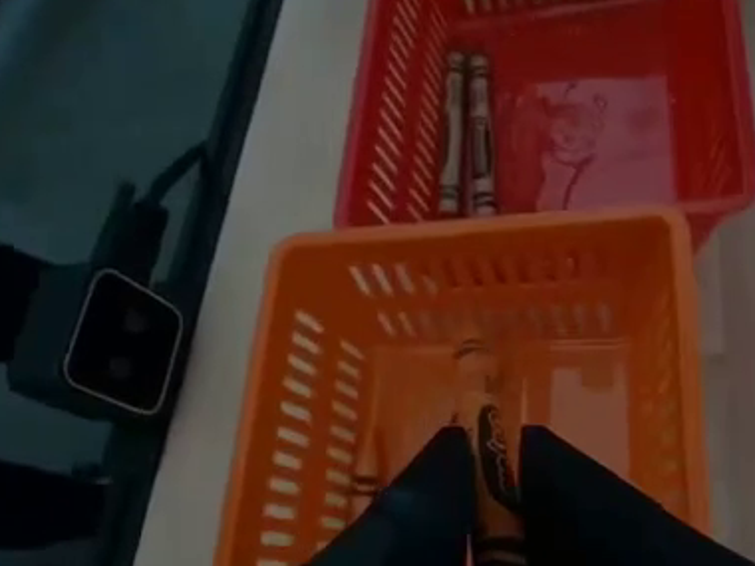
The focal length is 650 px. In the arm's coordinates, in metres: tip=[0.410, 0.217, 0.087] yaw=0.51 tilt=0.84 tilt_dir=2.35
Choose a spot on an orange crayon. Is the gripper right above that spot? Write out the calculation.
Orange crayon: at (499, 525)
Where the gripper would land: (492, 449)
Error right in the image ~ 0.005 m
Error up in the image ~ -0.015 m
Image right, in the arm's axes = (cos(yaw), sin(yaw)) = (cos(0.51), sin(0.51)) = (0.873, 0.488)
Image up, in the arm's axes = (-sin(yaw), cos(yaw)) = (-0.488, 0.873)
Move = error right * image right + error up * image up = 0.005 * (0.873, 0.488) + (-0.015) * (-0.488, 0.873) = (0.012, -0.011) m
New position = tip + move = (0.410, 0.217) + (0.012, -0.011) = (0.422, 0.206) m
Length of the move = sqrt(0.012**2 + (-0.011)**2) = 0.016 m
Lined up (within 0.02 m)? 0.016 < 0.02, so yes
